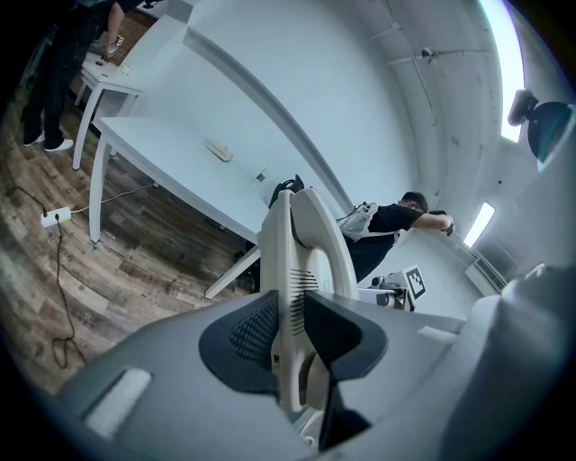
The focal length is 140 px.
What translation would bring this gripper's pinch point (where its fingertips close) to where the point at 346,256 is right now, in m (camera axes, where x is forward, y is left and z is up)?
(0.006, -0.042, 0.029)

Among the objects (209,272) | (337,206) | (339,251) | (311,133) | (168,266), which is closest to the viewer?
(339,251)

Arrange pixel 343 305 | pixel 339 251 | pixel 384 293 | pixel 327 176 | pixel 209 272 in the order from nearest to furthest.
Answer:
pixel 343 305
pixel 339 251
pixel 384 293
pixel 209 272
pixel 327 176

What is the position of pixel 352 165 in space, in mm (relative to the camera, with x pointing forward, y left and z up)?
(1662, -848, 867)

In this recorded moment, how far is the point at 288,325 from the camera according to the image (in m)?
0.10

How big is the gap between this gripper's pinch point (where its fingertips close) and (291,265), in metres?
0.02

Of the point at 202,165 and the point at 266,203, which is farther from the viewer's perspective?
the point at 266,203

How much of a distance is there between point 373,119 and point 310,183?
127.1 centimetres

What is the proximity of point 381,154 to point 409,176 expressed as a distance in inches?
43.47

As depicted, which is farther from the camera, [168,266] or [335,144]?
[335,144]

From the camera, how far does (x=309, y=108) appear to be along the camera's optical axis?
1153 millimetres

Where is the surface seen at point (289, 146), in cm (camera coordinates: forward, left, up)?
(146.1, 0.9, 97.4)

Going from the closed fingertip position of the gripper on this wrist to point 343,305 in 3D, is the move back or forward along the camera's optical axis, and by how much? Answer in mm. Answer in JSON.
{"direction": "back", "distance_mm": 30}

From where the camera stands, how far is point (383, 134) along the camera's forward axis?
4.966 feet

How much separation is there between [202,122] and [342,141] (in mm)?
1579

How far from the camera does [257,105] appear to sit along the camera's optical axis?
1.11m

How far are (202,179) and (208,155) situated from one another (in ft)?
1.41

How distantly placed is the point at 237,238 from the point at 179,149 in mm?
1270

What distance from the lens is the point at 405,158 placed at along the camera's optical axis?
72.54 inches

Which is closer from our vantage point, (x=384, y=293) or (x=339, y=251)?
(x=339, y=251)

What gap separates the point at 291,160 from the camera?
61.62 inches

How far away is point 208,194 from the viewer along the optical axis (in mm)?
519

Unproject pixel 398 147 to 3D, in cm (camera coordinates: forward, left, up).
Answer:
(168.1, -177.5, 134.1)

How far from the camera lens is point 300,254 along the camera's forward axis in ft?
0.42

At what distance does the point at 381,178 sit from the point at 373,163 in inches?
14.31

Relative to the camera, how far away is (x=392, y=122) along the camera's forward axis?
1429 millimetres

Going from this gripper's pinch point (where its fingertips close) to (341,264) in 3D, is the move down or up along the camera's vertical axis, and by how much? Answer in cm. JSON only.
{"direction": "up", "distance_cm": 2.2}
